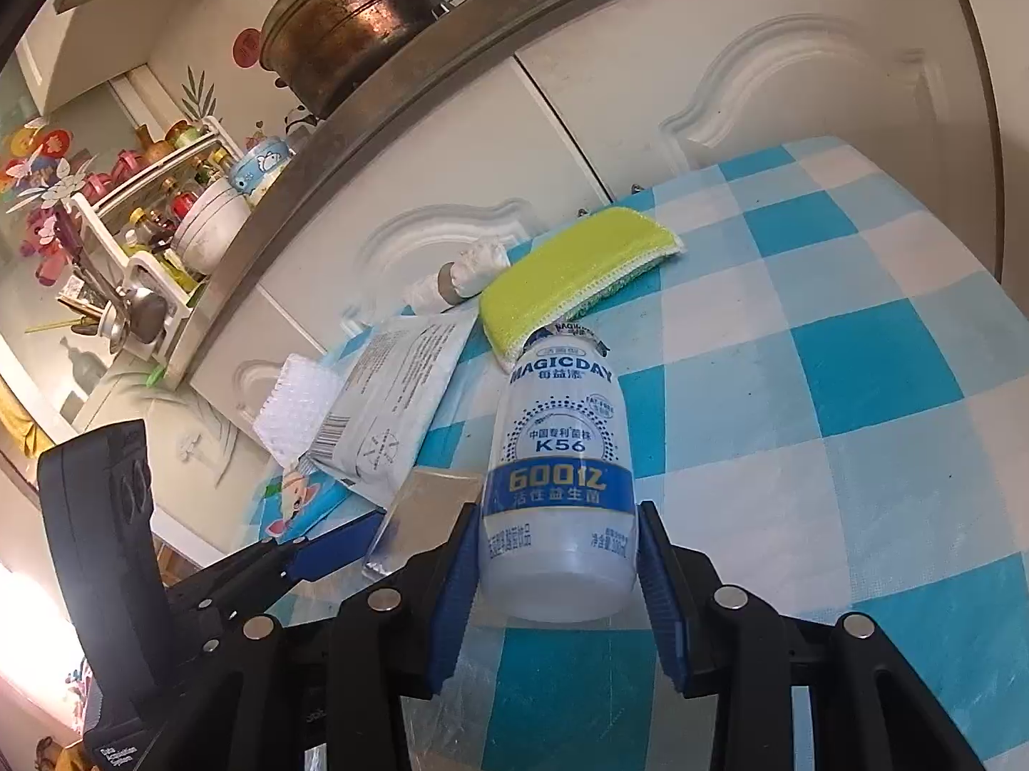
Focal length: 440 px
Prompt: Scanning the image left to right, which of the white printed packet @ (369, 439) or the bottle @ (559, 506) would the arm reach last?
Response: the bottle

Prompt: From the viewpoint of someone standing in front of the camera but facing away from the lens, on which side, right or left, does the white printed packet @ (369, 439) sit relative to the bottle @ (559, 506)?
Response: left

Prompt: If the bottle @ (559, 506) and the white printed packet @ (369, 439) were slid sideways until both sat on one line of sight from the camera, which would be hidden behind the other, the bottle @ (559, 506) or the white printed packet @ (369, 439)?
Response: the white printed packet

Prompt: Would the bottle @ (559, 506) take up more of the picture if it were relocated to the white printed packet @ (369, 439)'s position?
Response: no

